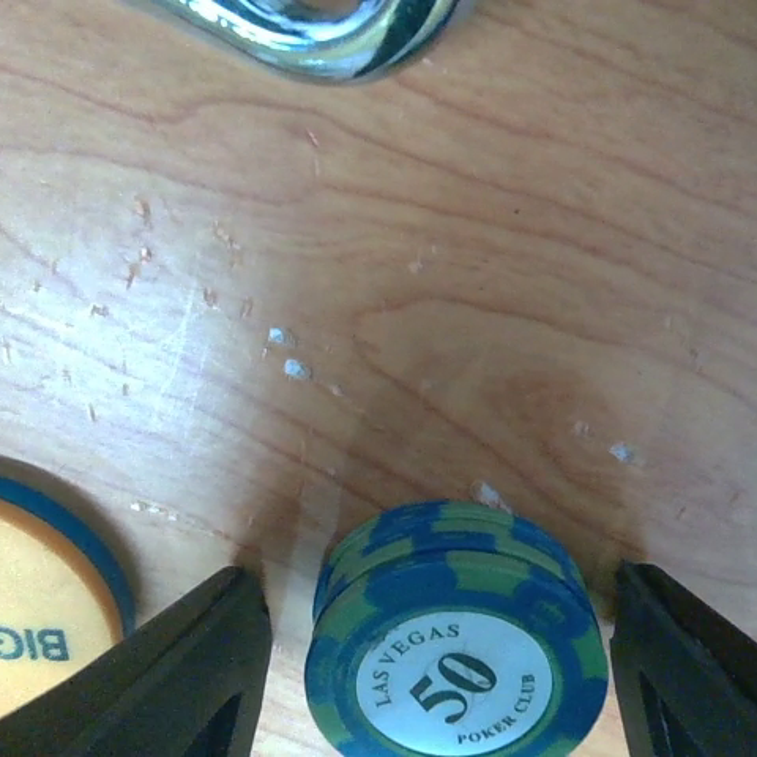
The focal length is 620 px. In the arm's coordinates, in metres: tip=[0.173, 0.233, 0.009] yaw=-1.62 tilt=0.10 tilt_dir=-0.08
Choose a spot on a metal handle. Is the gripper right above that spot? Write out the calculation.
Metal handle: pixel (308, 43)
Where the gripper would land: (439, 596)
Offset right in the image ≈ -0.013 m
Offset up in the image ≈ 0.075 m
Image right, in the arm's axes = (cos(yaw), sin(yaw)) = (cos(-1.62), sin(-1.62)) = (-0.049, -0.999)
Image up, in the arm's axes = (-sin(yaw), cos(yaw)) = (0.999, -0.049)
Move = offset right * image right + offset up * image up = -0.013 * (-0.049, -0.999) + 0.075 * (0.999, -0.049) = (0.076, 0.009) m
Target = tip + move = (0.173, 0.233) + (0.076, 0.009) = (0.249, 0.242) m
Distance to move = sqrt(0.076^2 + 0.009^2) = 0.077 m
Lined up (within 0.02 m)? 0.077 >= 0.02, so no
